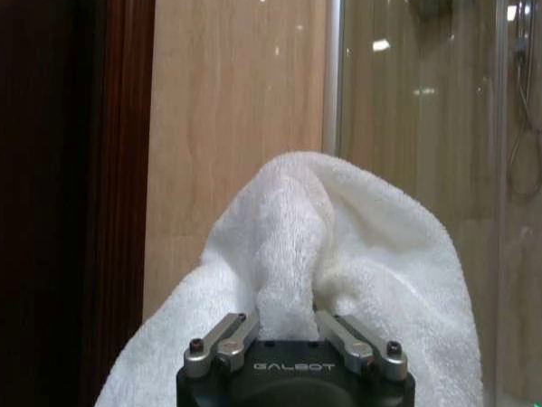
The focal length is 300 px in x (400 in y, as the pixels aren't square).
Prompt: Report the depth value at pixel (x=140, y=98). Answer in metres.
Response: 0.441 m

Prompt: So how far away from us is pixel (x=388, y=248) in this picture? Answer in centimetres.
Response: 20.2 cm

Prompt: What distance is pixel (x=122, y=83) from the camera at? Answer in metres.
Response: 0.428 m

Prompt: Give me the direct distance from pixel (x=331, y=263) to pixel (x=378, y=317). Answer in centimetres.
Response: 4.0 cm

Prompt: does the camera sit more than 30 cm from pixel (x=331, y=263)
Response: no

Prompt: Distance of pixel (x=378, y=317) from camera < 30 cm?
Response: yes

